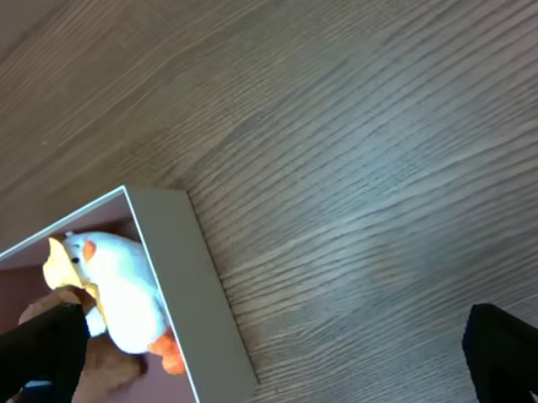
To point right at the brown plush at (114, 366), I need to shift 14 cm to the left and 23 cm down.
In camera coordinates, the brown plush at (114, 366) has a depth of 36 cm.
